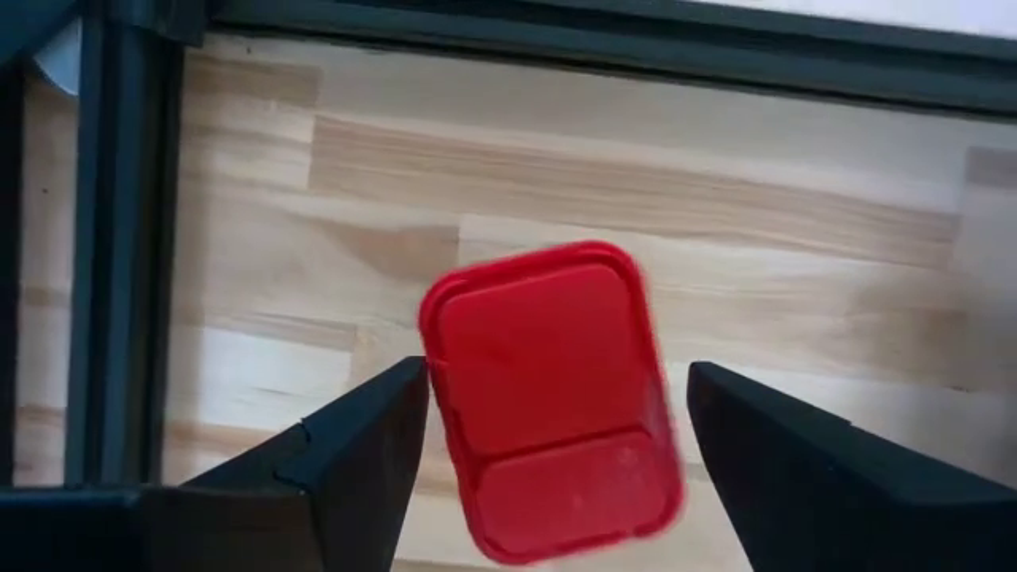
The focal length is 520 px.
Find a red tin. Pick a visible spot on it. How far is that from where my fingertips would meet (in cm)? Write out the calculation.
Where the fingertips would meet: at (560, 381), depth ≈ 11.0 cm
Red tin: at (547, 396), depth ≈ 10.5 cm
Ahead = object depth - fingertip depth = 10.5 - 11.0 = -0.5 cm
Right of the fingertips ≈ -0.3 cm
Down from the fingertips ≈ 0.2 cm
Total distance = √(ahead² + right² + down²) = √((-0.5)² + (-0.3)² + 0.2²) = 0.6 cm
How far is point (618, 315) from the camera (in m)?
0.104
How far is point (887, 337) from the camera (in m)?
0.186
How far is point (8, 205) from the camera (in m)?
0.180
